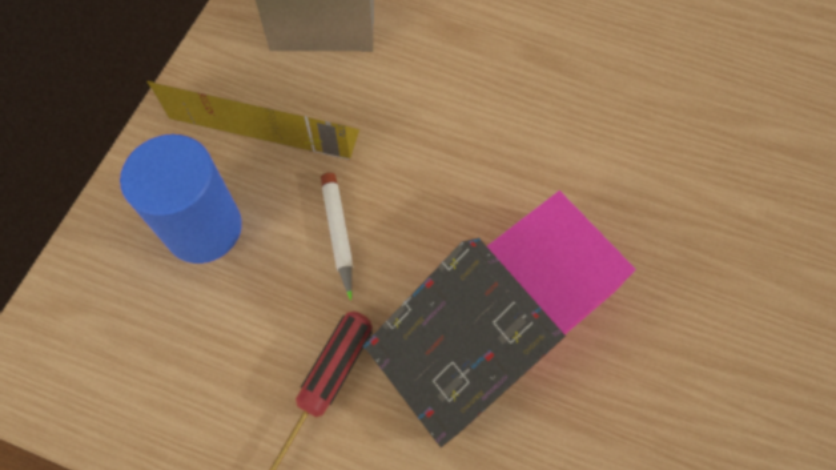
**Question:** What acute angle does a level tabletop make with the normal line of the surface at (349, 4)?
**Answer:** 0 degrees.

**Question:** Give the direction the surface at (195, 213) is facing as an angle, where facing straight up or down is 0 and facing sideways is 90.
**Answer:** 90 degrees.

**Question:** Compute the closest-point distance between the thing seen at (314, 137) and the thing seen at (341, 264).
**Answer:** 1.6 centimeters.

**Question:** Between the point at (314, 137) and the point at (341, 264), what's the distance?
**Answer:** 8.9 centimeters.

